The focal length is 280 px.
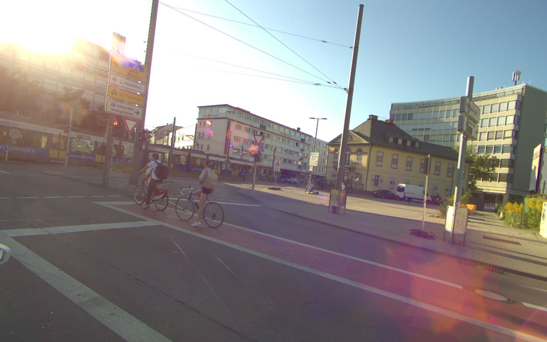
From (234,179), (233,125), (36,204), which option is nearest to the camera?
(36,204)

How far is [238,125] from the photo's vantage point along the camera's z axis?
68.9m

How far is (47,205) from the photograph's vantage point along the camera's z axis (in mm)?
7576

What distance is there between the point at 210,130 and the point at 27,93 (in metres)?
33.6

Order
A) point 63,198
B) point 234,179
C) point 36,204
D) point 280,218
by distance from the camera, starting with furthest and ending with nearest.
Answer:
1. point 234,179
2. point 280,218
3. point 63,198
4. point 36,204

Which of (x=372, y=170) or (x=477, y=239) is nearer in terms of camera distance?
(x=477, y=239)

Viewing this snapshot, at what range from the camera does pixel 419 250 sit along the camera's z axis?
339 inches

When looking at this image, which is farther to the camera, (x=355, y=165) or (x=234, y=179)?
(x=355, y=165)

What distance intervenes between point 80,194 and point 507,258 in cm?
1445

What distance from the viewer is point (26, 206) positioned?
7115 millimetres

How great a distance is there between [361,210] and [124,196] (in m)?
14.2

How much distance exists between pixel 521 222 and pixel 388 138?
3651 cm

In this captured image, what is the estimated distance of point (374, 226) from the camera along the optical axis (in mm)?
11921

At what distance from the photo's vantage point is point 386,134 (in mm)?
54043

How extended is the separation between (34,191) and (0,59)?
46593 mm

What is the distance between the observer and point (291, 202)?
1953 cm

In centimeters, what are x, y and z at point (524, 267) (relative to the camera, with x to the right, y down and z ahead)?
(679, 234, 765)

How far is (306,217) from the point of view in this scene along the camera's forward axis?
12305 mm

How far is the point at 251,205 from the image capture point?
14684 millimetres

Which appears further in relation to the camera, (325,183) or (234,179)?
(325,183)

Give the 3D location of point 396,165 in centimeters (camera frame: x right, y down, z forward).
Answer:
(2288, -242, 5268)

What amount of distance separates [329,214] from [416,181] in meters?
47.0

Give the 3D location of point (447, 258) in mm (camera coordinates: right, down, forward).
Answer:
(4992, 2212, 8128)
